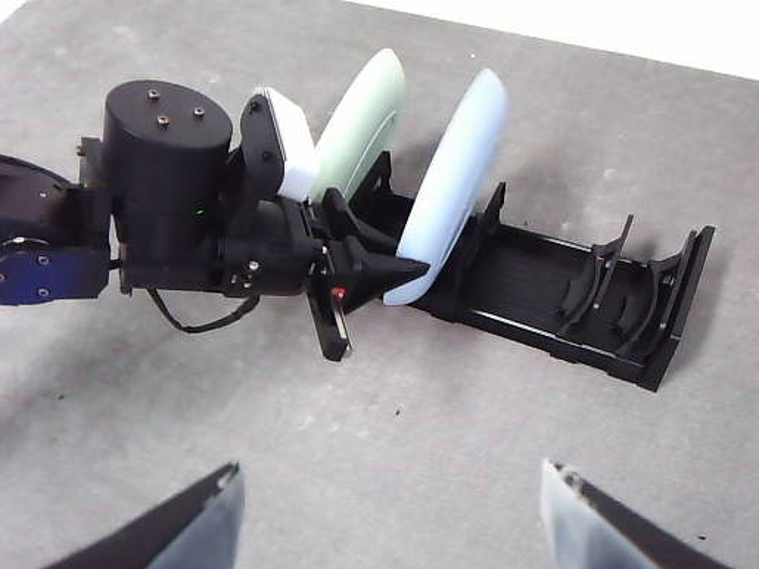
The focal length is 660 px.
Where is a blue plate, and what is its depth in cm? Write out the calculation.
Location: (445, 177)
Endpoints: (403, 303), (496, 75)
Apparent size = sqrt((496 - 403)^2 + (303 - 75)^2) = 246 px
Actual size: about 17.8 cm
Distance = focal length * actual size / apparent size = 660 * 17.8 / 246 = 47.8 cm
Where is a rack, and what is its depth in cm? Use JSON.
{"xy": [571, 302], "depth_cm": 58.3}
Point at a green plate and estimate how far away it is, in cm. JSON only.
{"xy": [361, 124], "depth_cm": 50.3}
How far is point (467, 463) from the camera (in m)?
0.529
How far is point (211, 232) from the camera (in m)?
0.394
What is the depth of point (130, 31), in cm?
87.7
